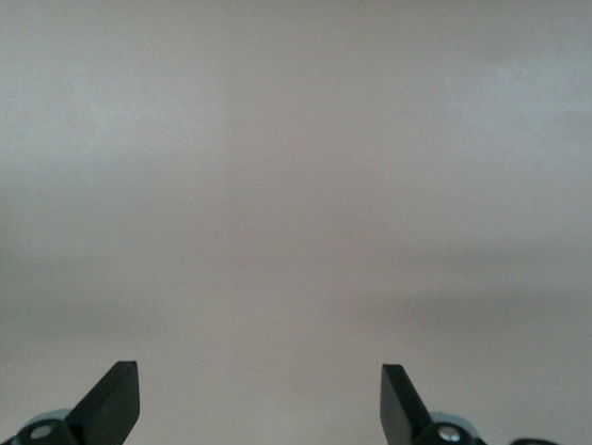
Give the depth of the spot at (318, 283) relative to the camera. Answer in inches. Tell me briefly.
Answer: Approximately 22 inches.
Is the separation between the spot at (383, 49) and the camera under 10 inches?
Answer: no
The spot at (245, 379) — depth in inches? Tell me briefly.
Answer: Roughly 23 inches from the viewpoint.
